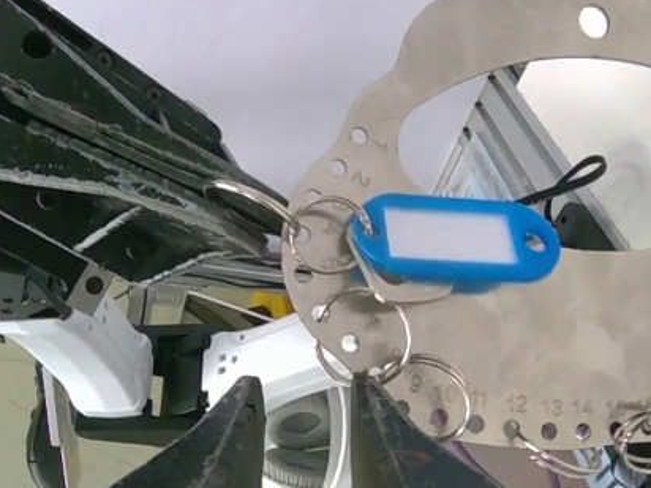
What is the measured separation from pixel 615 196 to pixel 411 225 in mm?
373

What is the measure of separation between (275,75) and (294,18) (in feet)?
0.183

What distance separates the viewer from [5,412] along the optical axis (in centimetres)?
257.7

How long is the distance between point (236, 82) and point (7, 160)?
49.3 centimetres

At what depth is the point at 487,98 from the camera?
0.690 meters

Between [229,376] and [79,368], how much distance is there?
0.116 metres

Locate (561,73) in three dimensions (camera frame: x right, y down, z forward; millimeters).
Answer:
(194, -139, 577)

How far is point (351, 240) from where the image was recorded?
0.162 meters

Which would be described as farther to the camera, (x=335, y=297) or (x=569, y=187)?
(x=569, y=187)

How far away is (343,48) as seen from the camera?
0.650 metres

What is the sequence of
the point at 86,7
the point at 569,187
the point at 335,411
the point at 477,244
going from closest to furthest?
the point at 477,244
the point at 569,187
the point at 86,7
the point at 335,411

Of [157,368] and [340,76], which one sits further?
[340,76]

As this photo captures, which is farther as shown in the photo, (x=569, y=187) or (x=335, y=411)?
(x=335, y=411)

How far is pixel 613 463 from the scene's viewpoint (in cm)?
44.1

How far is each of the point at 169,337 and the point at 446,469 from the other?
48.6 cm

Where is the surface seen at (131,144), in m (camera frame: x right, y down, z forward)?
(-0.051, -0.026, 0.180)

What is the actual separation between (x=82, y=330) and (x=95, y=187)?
9.48 inches

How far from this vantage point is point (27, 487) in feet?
7.895

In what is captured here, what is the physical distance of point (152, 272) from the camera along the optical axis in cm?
21.6

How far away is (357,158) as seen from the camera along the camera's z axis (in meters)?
0.174

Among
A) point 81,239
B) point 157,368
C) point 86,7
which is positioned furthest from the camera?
point 86,7

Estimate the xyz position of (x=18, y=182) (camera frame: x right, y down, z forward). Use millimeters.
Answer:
(-89, -18, 198)

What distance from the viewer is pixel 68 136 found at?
7.22 inches
